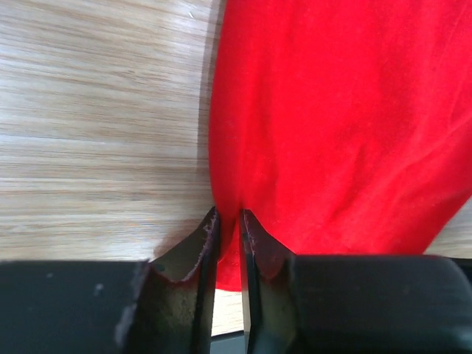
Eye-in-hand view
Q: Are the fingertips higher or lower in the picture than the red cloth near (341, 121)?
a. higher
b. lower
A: b
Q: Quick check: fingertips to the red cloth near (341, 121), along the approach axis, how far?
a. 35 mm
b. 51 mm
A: a
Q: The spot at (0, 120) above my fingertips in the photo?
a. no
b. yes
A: b
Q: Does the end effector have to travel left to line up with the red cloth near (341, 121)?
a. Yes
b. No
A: b
